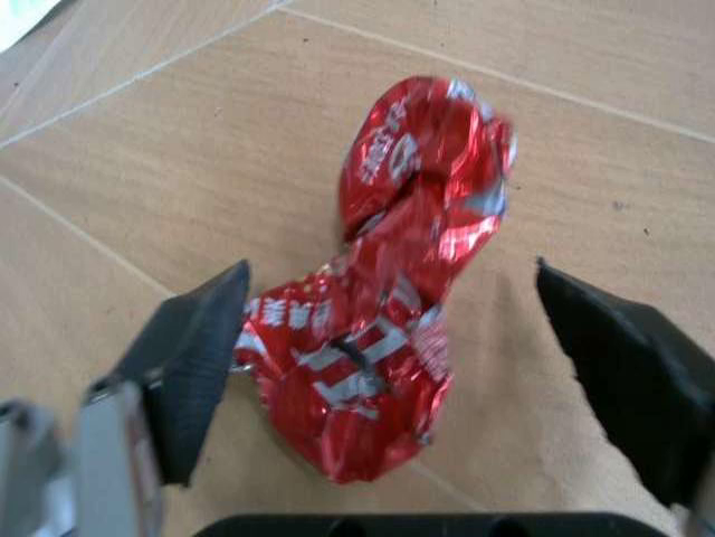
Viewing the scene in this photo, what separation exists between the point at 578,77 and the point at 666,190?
5.6cm

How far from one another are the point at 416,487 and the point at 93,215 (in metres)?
0.194

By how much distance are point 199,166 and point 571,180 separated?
0.604 ft

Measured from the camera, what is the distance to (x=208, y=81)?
0.694 feet

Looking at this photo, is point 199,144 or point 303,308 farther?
point 199,144

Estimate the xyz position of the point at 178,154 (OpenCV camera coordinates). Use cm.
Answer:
(-9.7, -4.8, 19.8)

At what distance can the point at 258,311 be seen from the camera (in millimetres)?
132

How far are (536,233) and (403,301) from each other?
0.083 meters

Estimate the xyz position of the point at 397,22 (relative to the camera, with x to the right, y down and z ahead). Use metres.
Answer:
(0.024, -0.105, 0.204)

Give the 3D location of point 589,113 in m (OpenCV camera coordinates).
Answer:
(0.112, -0.056, 0.171)

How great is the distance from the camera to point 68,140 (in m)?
0.214

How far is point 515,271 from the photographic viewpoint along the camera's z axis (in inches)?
6.04

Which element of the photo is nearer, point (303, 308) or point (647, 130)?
point (303, 308)

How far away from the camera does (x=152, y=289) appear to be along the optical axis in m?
0.176

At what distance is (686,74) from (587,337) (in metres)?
0.143

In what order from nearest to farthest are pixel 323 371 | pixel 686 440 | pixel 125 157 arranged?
pixel 686 440 < pixel 323 371 < pixel 125 157

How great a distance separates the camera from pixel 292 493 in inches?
5.51

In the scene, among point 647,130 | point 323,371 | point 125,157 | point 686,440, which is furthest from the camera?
point 125,157

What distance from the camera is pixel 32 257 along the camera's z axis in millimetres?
192

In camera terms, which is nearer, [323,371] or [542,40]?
[323,371]

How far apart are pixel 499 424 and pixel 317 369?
0.238 ft

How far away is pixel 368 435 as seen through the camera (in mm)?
117

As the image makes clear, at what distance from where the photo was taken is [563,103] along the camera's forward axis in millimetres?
174
